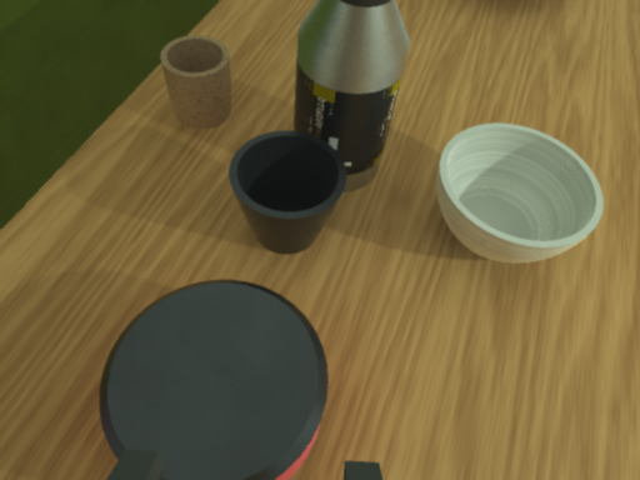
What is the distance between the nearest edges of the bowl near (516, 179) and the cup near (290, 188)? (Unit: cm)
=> 4.7
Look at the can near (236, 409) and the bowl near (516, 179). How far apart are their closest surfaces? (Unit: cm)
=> 8.7
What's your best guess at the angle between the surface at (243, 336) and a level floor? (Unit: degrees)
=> 0
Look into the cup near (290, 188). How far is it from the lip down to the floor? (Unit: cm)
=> 4.1
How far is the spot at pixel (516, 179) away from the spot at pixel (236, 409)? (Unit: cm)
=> 19.9
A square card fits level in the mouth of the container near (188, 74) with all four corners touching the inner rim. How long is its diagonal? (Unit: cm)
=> 3.2
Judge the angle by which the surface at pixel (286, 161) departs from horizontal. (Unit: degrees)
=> 78
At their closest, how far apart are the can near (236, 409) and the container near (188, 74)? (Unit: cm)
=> 12.4
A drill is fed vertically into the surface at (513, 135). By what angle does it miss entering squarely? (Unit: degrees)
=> 82
